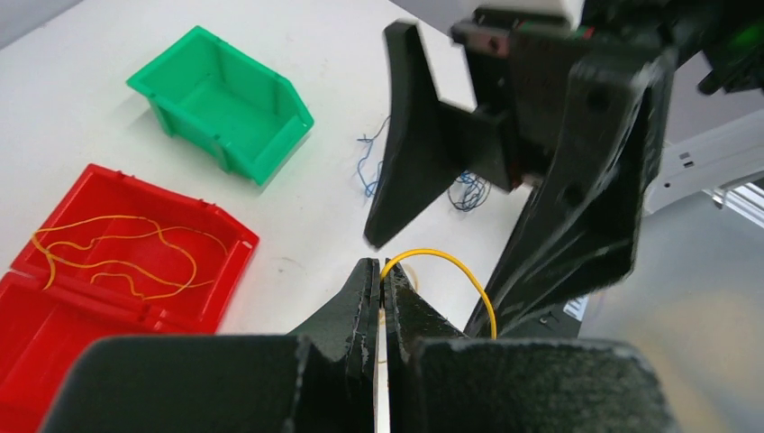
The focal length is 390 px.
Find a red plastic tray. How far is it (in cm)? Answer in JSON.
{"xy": [59, 317], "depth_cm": 40.2}
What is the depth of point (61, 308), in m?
0.404
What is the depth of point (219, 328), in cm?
43.3
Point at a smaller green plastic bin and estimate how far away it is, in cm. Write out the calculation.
Location: (223, 103)
Endpoints: (194, 143), (248, 58)
Span in the image = sqrt((248 - 194)**2 + (143 - 58)**2) = 101 px
True span ~ 12.6 cm
Depth = focal length * true span / span in the image = 390 * 12.6 / 101 = 48.7 cm
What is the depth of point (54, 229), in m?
0.362
